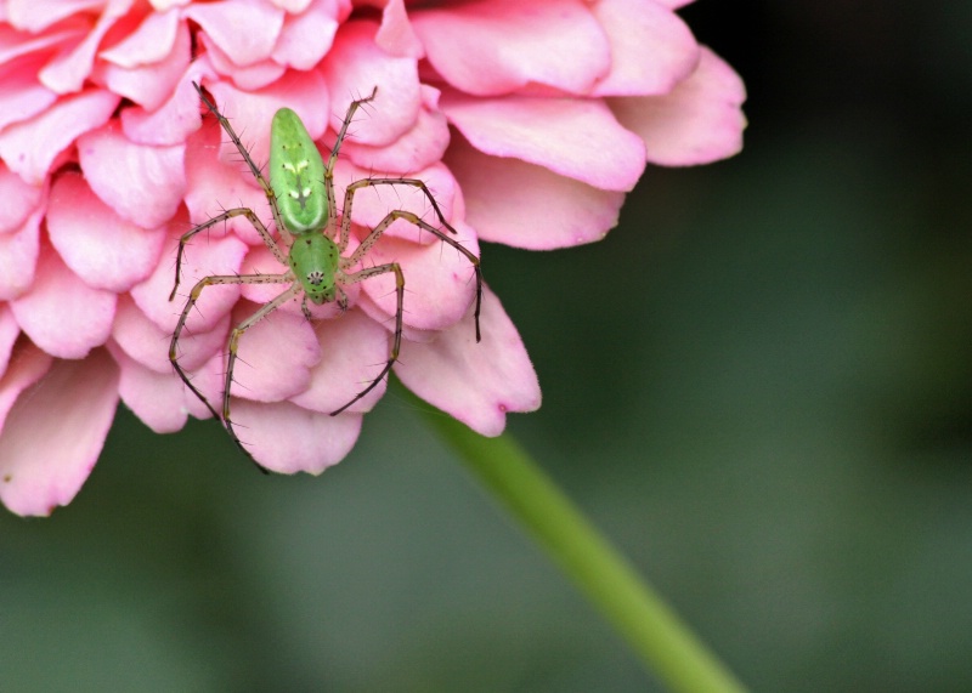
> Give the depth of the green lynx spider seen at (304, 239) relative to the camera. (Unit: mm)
154 millimeters.
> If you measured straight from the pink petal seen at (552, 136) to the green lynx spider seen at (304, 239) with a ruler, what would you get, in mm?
24 millimeters.
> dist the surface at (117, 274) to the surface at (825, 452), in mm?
86 millimeters.
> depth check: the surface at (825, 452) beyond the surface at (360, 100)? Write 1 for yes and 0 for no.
1
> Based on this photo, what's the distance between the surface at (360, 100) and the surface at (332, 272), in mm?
18 millimeters.
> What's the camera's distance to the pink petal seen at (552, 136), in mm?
142 millimeters.
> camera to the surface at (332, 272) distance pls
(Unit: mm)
149 millimeters.
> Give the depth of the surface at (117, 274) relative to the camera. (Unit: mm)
139 millimeters.
